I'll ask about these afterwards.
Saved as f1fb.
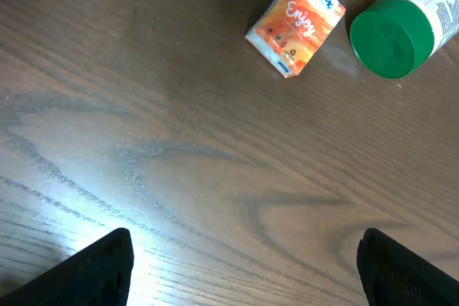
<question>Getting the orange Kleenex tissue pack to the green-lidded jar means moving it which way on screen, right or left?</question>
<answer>right</answer>
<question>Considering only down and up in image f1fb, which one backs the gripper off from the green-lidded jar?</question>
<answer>down</answer>
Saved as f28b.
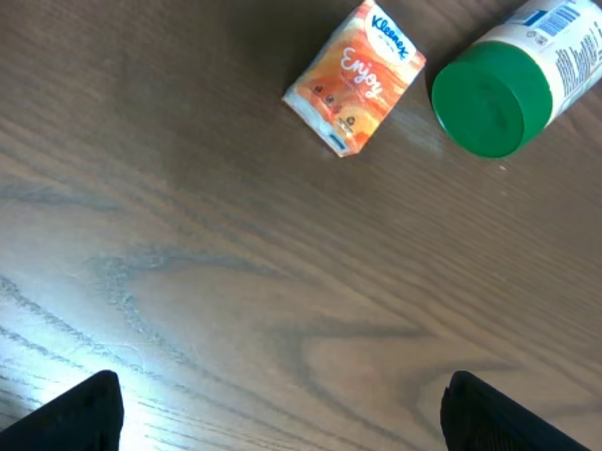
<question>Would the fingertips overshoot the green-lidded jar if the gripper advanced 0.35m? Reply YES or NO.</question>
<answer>YES</answer>
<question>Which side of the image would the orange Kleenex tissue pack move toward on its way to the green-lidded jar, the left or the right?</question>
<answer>right</answer>
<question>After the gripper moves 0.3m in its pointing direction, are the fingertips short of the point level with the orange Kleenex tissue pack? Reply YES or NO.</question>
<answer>NO</answer>
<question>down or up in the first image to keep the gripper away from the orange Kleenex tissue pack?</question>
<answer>down</answer>
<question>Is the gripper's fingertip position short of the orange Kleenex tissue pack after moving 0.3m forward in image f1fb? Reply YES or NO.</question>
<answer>NO</answer>
